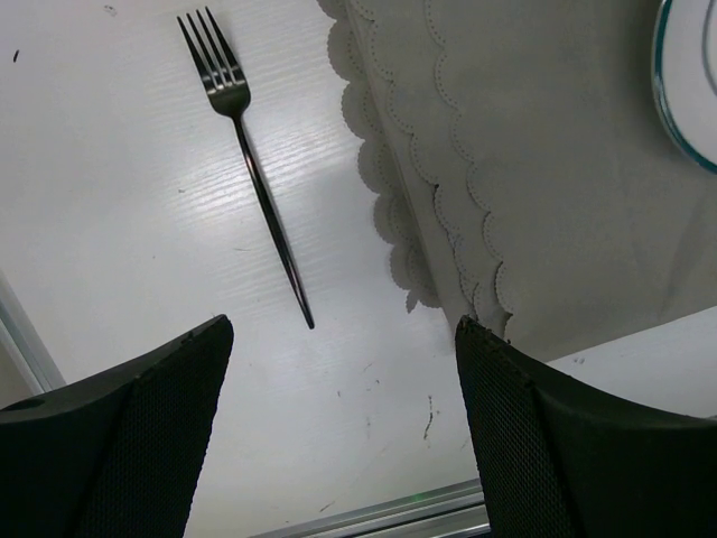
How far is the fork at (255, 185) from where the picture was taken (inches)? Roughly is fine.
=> Maybe 12 inches.
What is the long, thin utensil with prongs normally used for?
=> Picking up and eating food
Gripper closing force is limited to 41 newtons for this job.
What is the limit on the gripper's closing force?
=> The closing force is limited to 41 newtons.
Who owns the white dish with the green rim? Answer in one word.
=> Unknown
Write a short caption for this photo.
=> A dark fork lies on a white surface beside a grey scalloped mat.
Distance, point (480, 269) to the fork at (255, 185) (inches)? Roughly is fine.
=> Around 6 inches, point to point.
